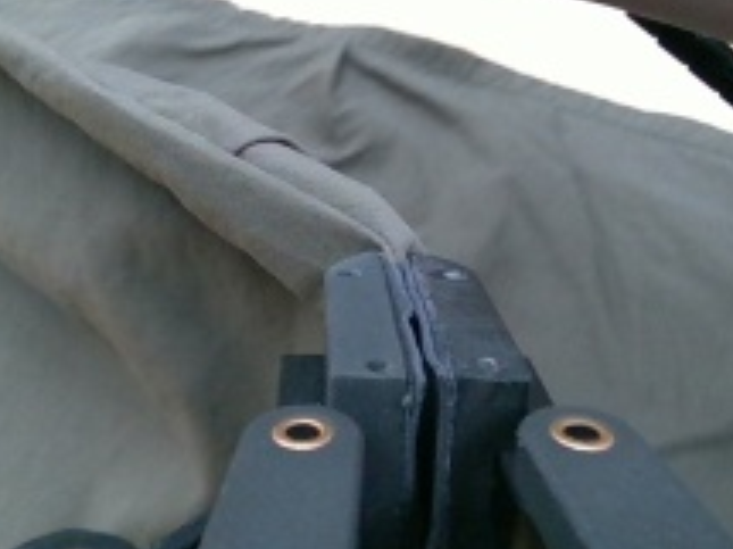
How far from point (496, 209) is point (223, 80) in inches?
5.46

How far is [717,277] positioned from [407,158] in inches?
5.07

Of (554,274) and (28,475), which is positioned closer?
(28,475)

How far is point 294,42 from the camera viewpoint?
1.168 feet

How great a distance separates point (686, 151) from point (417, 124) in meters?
0.117

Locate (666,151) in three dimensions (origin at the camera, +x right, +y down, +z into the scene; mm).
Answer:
(129, -53, 325)

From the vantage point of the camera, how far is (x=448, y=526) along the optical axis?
0.083 m

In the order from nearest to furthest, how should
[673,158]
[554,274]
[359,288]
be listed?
1. [359,288]
2. [554,274]
3. [673,158]

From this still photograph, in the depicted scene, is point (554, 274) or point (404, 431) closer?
point (404, 431)

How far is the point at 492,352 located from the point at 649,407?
0.183 meters

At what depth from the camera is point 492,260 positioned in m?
0.283

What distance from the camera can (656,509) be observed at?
2.51 inches

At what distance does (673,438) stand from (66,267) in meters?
0.202

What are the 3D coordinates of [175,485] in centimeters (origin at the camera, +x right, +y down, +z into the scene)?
(-5.9, 6.5, 22.5)

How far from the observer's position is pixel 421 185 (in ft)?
1.003

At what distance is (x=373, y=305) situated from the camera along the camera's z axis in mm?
97

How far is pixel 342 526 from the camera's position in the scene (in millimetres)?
61

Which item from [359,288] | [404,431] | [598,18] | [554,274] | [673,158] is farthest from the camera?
[598,18]

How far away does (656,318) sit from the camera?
27.0cm

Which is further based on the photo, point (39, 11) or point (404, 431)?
point (39, 11)

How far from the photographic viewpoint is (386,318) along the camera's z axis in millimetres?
93

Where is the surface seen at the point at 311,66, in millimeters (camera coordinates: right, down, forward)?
(-26, -97, 345)

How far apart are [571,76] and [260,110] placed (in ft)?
0.485
